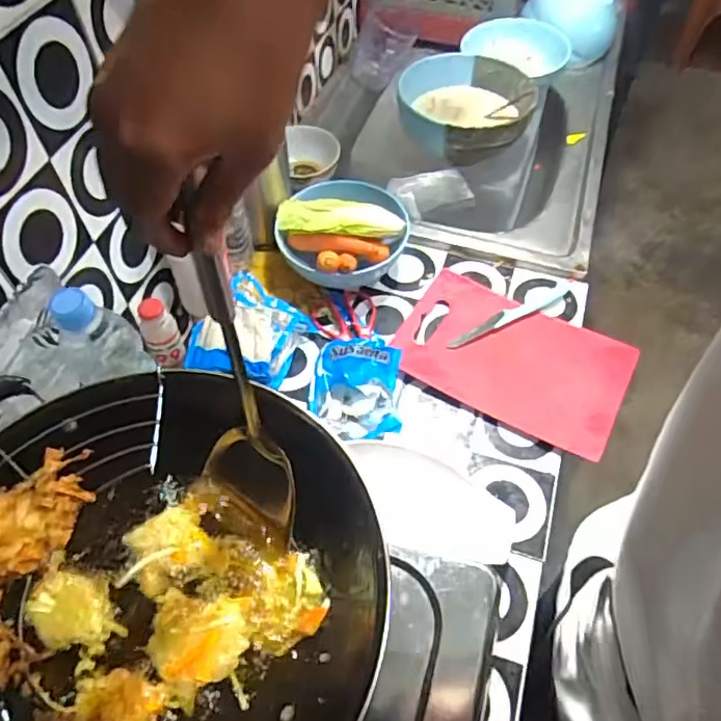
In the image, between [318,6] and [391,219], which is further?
[391,219]

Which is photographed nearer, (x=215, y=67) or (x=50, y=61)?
(x=215, y=67)

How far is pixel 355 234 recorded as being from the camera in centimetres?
77.0

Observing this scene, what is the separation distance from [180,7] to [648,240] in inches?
86.06

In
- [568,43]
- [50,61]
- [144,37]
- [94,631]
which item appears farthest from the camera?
[568,43]

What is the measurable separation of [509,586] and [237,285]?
476 mm

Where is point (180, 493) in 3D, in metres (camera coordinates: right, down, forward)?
(-0.143, 0.106, 0.465)

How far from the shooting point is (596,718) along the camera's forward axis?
428mm

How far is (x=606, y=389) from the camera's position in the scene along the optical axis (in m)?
0.709

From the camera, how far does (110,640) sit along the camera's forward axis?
412 mm

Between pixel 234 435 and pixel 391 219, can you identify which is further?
pixel 391 219

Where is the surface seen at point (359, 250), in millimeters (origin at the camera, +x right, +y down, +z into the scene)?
(-1, -147, 783)

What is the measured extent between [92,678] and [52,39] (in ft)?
1.599

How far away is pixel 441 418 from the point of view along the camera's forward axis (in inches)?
27.22

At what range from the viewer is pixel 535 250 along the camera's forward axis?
2.786 feet

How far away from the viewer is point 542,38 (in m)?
1.028

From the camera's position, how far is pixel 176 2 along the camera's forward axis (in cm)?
20.2

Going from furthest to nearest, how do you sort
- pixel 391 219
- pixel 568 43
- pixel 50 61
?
pixel 568 43
pixel 391 219
pixel 50 61

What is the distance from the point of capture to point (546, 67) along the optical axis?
3.482ft

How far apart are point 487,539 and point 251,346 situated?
339 mm

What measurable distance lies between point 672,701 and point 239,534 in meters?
0.295

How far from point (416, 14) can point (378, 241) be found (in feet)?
1.879

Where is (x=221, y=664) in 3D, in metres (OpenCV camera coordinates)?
(-0.094, 0.207, 0.399)
